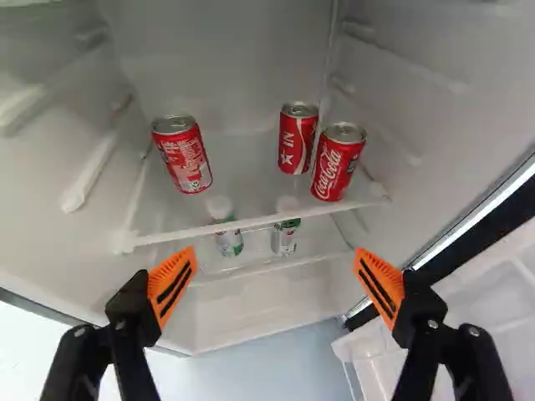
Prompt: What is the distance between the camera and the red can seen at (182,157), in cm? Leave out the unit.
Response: 25.9

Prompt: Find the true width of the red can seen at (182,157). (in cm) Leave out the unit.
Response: 5.4

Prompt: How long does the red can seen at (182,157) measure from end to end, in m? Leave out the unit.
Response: 0.110

